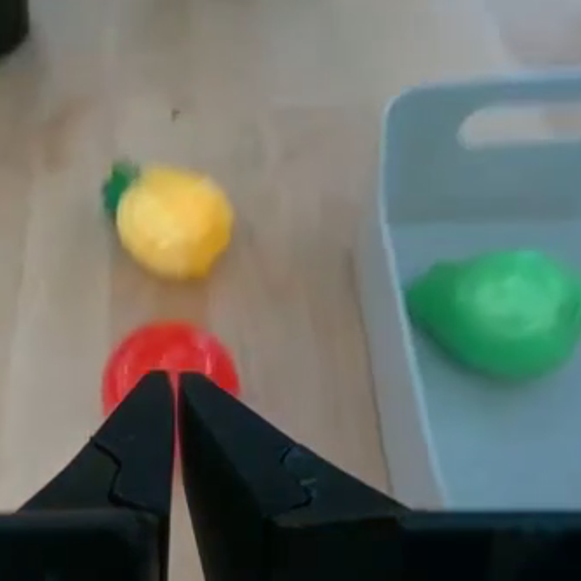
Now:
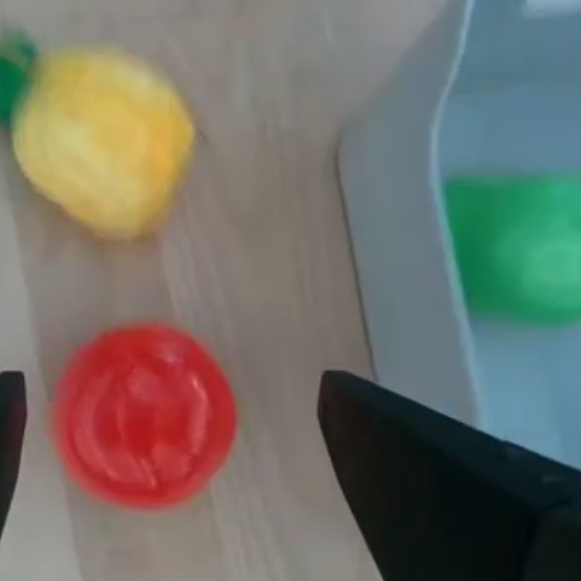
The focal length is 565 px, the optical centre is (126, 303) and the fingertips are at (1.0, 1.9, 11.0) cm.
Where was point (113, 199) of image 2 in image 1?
[167, 239]
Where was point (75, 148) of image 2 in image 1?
[149, 210]
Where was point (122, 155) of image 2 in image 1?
[176, 213]
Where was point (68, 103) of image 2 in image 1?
[151, 188]
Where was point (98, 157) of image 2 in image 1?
[161, 214]
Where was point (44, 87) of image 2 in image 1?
[137, 181]
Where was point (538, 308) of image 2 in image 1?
[497, 342]
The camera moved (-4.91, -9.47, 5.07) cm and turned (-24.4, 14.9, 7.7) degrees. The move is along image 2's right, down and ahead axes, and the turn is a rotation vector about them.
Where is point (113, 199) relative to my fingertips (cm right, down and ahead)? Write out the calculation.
Same point in image 1: (167, 239)
Lens distortion: small
Corrected for the turn = (167, 239) rotated by (24.4, -14.9, -7.7) degrees = (-18, -35)
Shift in y = -35 - 199 = -234 px
Pixels from centre = -35 - 303 = -338 px
Depth = (focal length * move down - pixels from centre * move ahead) / shift = (565 * (-9.47) - (-338) * 5.07) / (-234) = (-5350.55 - (-1713.66)) / (-234) = -3636.89 / (-234) = 15.5 cm
Right of the camera = (x - centre x) * depth / focal length = (113 - 126) * 15.5 / 565 = -0.4 cm
Down from the camera = (y - centre y) * depth / focal length = (199 - 303) * 15.5 / 565 = -2.9 cm
Offset = (right, down, depth) - fingertips = (-0.4, -2.9, 15.5) - (1.0, 1.9, 11.0) = (-1.4, -4.8, 4.5) cm
Would the fingertips close on that exact spot? no
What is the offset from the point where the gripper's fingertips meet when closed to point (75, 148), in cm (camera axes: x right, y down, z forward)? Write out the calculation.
Same point in image 1: (149, 210)
Lens distortion: small
Corrected for the turn = (149, 210) rotated by (24.4, -14.9, -7.7) degrees = (-47, -74)
Shift in y = -74 - 148 = -222 px
Pixels from centre = -74 - 303 = -377 px
Depth = (focal length * move down - pixels from centre * move ahead) / shift = (565 * (-9.47) - (-377) * 5.07) / (-222) = (-5350.55 - (-1911.39)) / (-222) = -3439.16 / (-222) = 15.5 cm
Right of the camera = (x - centre x) * depth / focal length = (75 - 126) * 15.5 / 565 = -1.4 cm
Down from the camera = (y - centre y) * depth / focal length = (148 - 303) * 15.5 / 565 = -4.3 cm
Offset = (right, down, depth) - fingertips = (-1.4, -4.3, 15.5) - (1.0, 1.9, 11.0) = (-2.4, -6.2, 4.5) cm
Would the fingertips close on that exact spot? no
